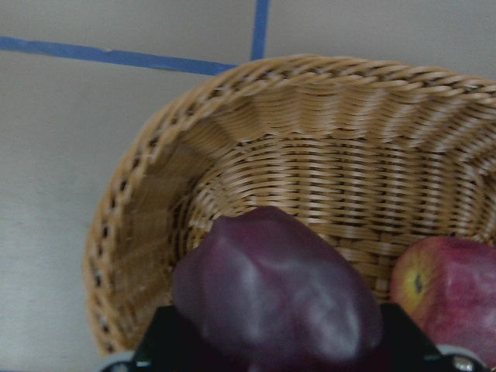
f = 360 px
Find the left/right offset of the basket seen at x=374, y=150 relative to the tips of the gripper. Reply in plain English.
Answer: It comes to 8.1 cm to the right.
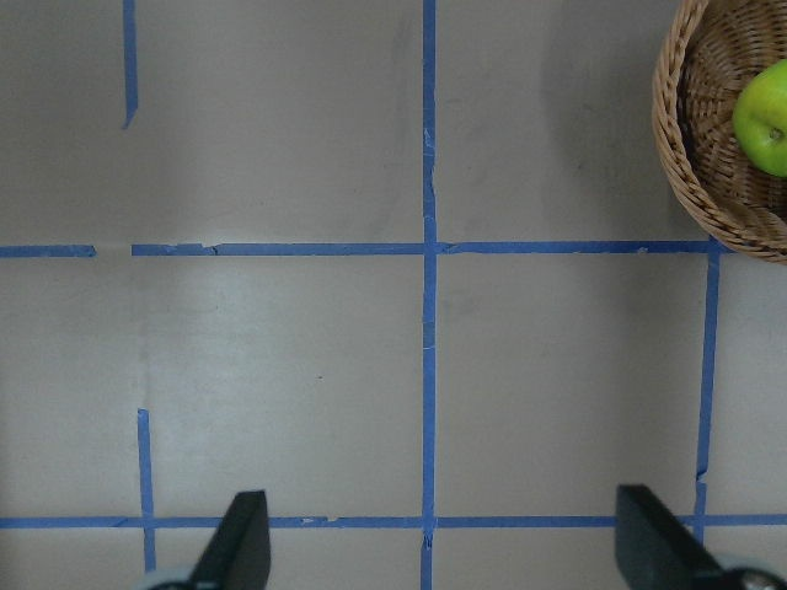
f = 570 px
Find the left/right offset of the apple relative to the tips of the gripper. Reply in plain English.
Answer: It comes to 24.3 cm to the right.
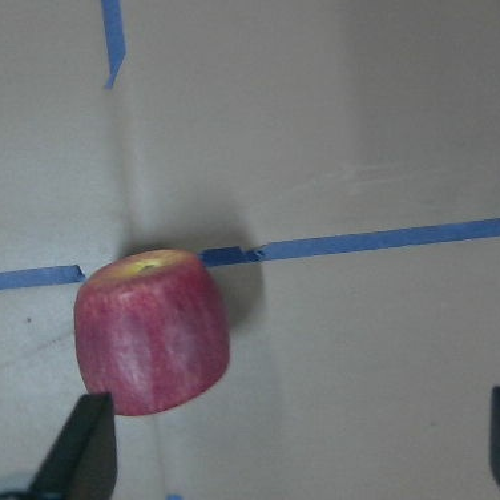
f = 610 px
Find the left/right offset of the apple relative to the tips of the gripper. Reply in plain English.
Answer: It comes to 6.1 cm to the left.
